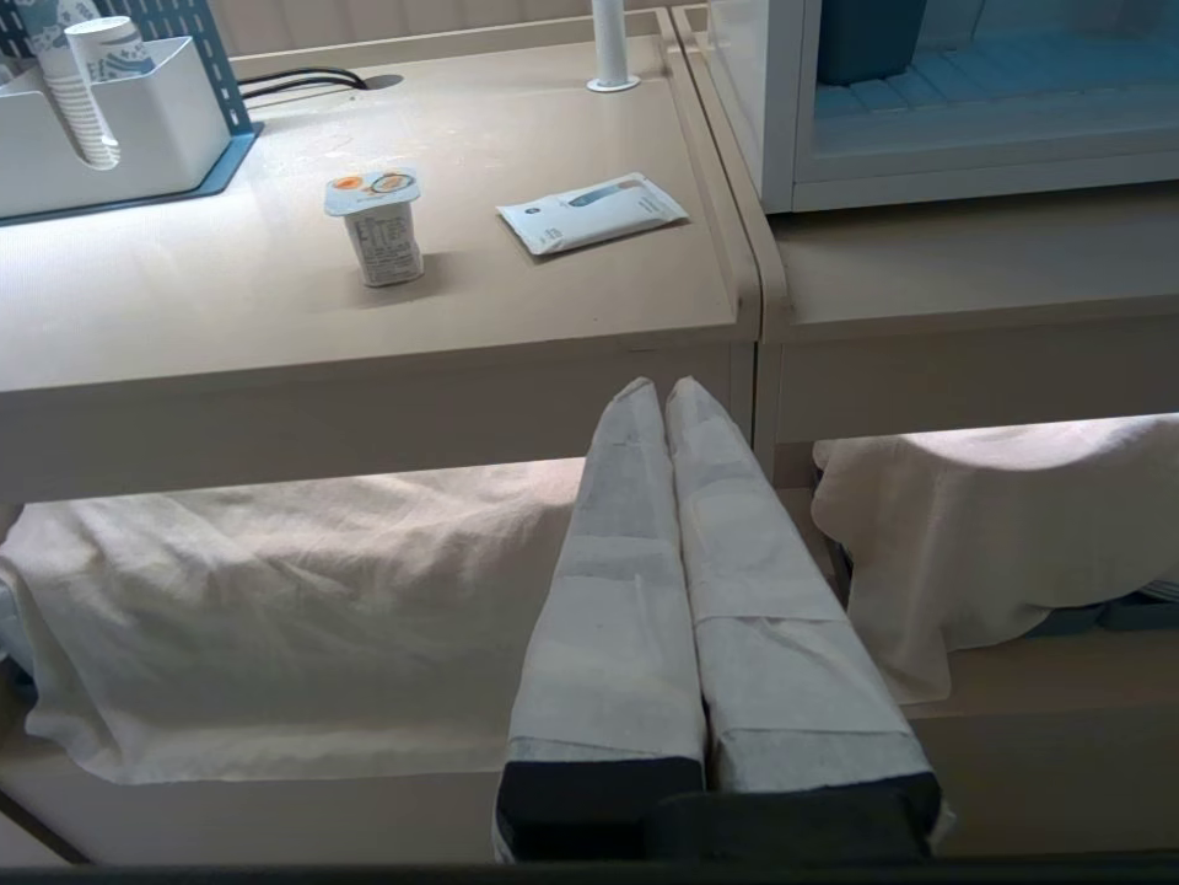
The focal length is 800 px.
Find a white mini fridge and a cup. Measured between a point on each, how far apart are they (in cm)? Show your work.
White mini fridge: at (902, 100), depth ~ 59.1 cm
Cup: at (105, 38), depth ~ 66.9 cm
Difference across the image ~ 64.6 cm
Depth difference = 66.9 - 59.1 = 7.8 cm
Distance = sqrt(difference across the image**2 + depth difference**2) = sqrt(64.6**2 + 7.8**2) = 65.1 cm
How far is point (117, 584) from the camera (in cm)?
84.3
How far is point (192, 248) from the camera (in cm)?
64.9
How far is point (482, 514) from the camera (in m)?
0.809
